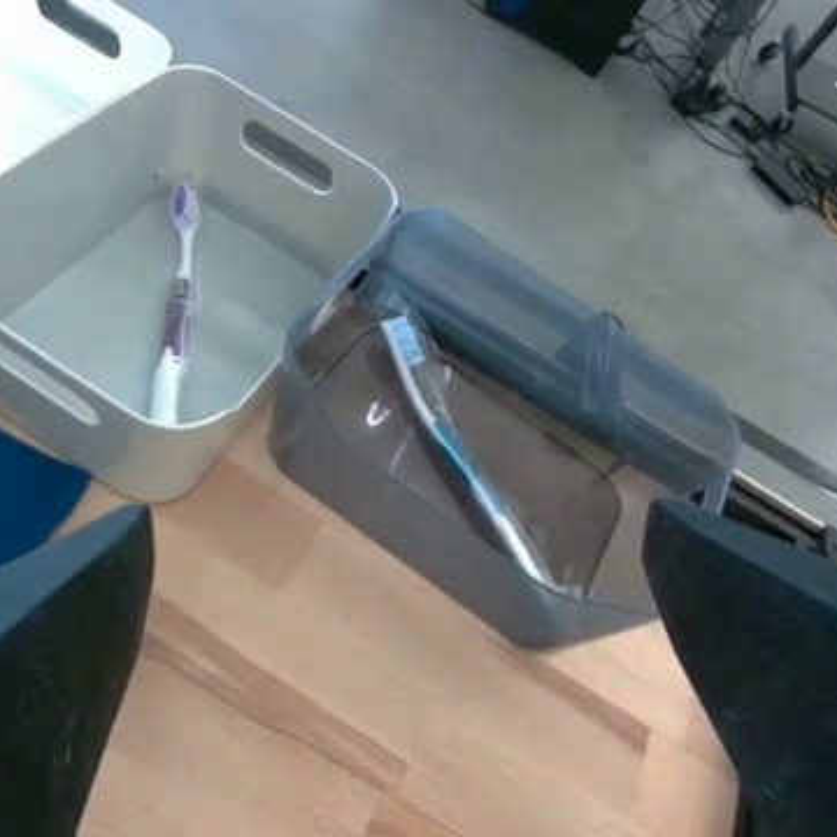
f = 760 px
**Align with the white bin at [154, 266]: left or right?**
left

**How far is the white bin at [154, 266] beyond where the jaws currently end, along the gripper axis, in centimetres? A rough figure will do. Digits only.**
32

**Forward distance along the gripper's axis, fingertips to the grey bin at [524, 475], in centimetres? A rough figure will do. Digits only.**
27

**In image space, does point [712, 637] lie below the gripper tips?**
yes

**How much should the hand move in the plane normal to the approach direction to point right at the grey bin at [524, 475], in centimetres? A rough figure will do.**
8 to the right and 12 down

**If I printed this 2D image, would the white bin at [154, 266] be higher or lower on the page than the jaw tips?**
higher

